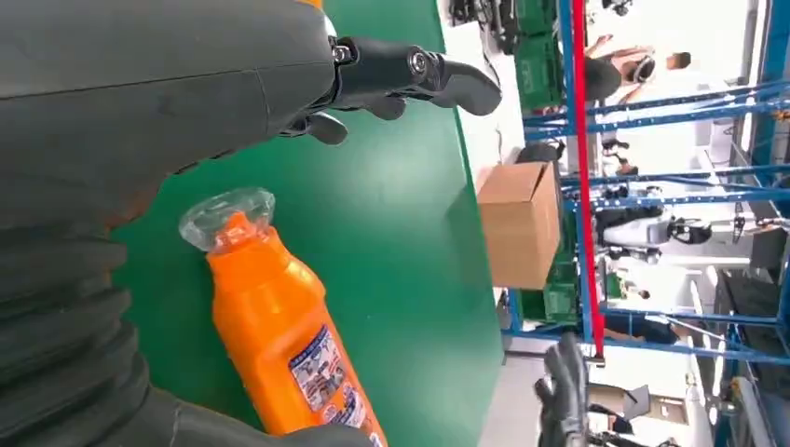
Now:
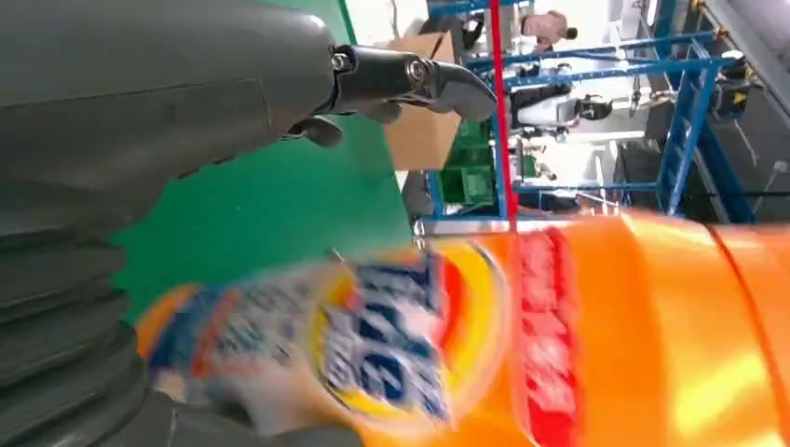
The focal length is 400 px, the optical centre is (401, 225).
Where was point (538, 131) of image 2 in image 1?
[626, 251]
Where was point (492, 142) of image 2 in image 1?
[575, 259]
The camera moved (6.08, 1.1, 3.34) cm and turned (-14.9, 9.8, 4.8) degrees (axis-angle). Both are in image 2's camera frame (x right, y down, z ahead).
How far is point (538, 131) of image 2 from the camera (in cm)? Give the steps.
Same point in image 1: (626, 251)
Lens distortion: small
Without the rotation = (626, 251) rotated by (14.9, -9.8, -4.8) degrees = (544, 132)
Disparity in x = 544 - 538 = 6 px, too small to triangulate
Depth by eye: about 266.4 cm
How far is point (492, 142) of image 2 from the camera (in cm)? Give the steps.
Same point in image 1: (575, 259)
Lens distortion: small
Without the rotation = (575, 259) rotated by (14.9, -9.8, -4.8) degrees = (498, 144)
Disparity in x = 498 - 492 = 6 px, too small to triangulate
Depth by eye: about 243.9 cm
